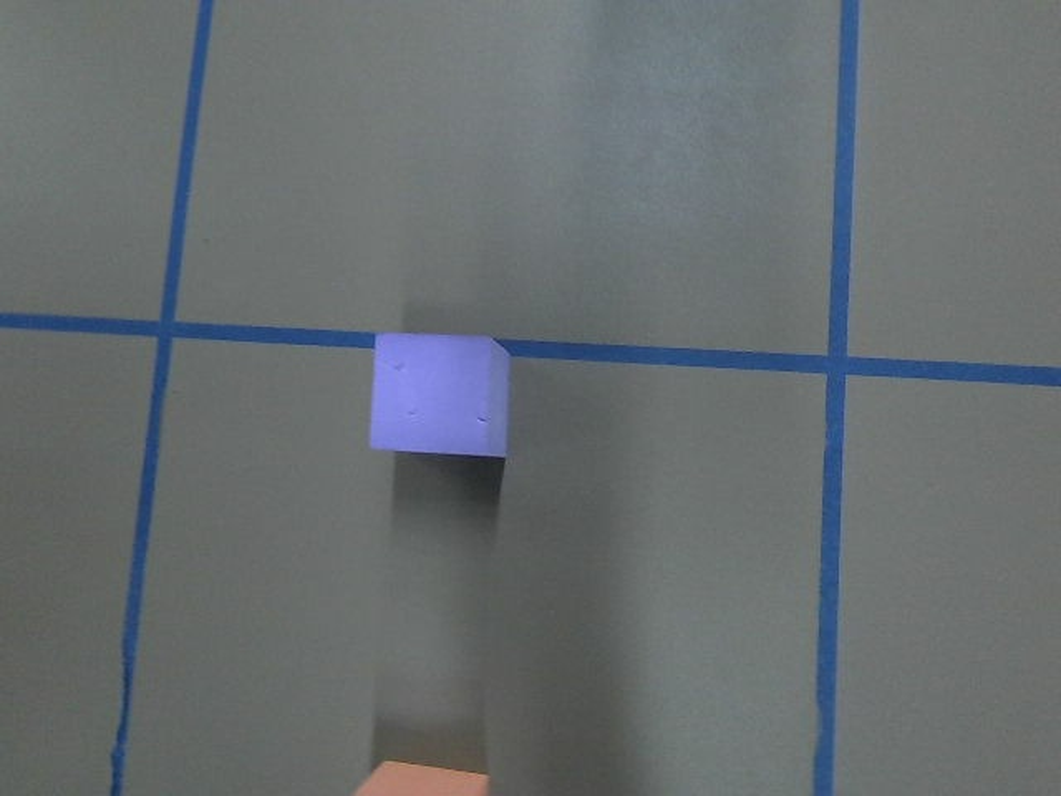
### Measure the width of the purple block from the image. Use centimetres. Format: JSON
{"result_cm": 7.0}

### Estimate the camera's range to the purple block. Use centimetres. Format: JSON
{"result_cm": 37.9}

